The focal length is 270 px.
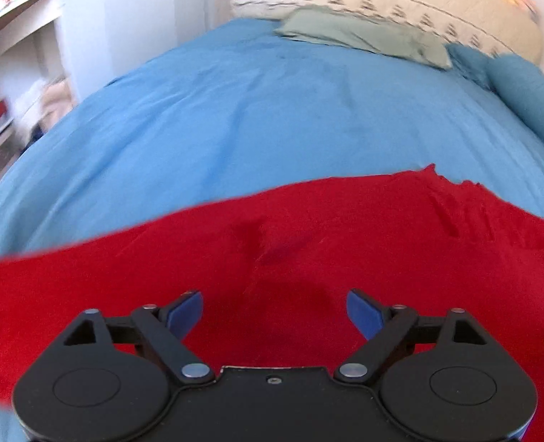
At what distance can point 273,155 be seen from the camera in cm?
26.5

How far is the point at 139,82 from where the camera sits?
37.5cm

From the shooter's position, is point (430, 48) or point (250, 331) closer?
point (250, 331)

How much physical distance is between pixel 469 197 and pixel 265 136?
0.246 meters

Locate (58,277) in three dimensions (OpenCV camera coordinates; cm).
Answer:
(-16.7, 4.2, 15.2)

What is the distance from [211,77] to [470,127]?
19.40 inches

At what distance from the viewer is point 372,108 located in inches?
14.36

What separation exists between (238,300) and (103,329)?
9.6cm

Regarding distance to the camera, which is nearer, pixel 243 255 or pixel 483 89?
pixel 243 255

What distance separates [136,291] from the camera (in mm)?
155

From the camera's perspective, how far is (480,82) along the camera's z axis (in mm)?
677

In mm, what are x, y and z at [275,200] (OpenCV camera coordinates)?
(3, -17, 216)

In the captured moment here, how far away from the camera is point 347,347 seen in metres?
0.140

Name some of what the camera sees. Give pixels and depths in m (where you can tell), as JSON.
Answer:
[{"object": "blue bed cover", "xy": [278, 109], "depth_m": 0.333}, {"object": "green pillow", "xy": [360, 38], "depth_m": 0.696}, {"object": "cream headboard", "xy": [439, 20]}]

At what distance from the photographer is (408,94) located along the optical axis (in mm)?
436

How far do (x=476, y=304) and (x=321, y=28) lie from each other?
2.953 feet

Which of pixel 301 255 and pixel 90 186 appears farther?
pixel 90 186

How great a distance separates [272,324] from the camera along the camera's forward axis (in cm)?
14.8
